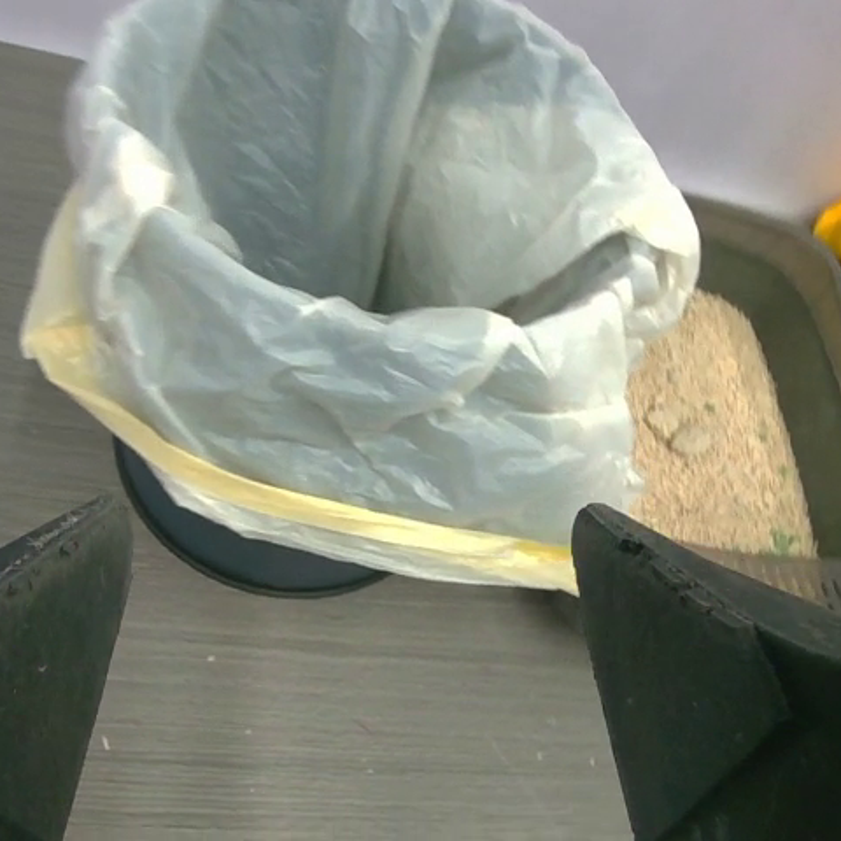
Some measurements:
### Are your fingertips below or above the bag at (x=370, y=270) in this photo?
Below.

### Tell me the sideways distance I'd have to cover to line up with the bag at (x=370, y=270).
Right: 0.7 cm.

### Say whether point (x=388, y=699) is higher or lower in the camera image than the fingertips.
Lower.

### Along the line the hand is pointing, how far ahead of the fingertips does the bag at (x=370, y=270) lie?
27.1 cm.

